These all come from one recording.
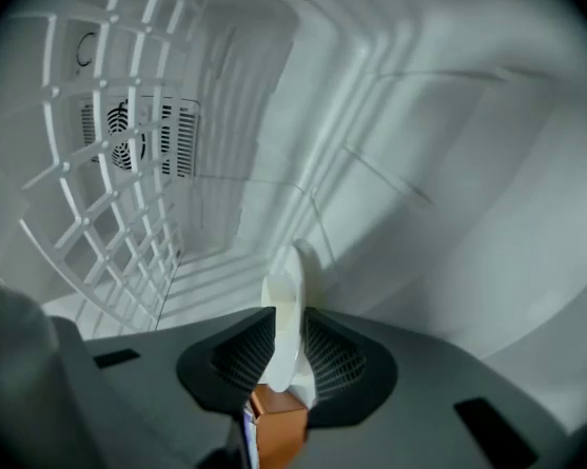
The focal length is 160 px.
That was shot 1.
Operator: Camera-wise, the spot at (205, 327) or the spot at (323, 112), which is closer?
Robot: the spot at (205, 327)
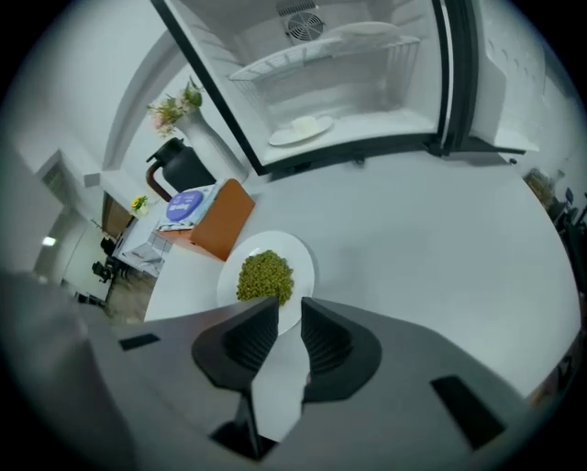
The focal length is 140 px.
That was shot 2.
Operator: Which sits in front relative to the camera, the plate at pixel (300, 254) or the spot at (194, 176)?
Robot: the plate at pixel (300, 254)
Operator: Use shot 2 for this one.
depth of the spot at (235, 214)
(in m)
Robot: about 0.253 meters
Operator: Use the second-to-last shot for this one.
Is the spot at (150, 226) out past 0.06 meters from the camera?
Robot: yes
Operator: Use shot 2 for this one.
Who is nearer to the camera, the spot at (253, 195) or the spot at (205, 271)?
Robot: the spot at (205, 271)
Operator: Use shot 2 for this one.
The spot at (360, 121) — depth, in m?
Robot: about 0.242 meters
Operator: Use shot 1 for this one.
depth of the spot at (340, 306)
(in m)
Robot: about 0.094 meters
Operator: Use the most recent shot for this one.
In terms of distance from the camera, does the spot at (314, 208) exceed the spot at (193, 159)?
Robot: no
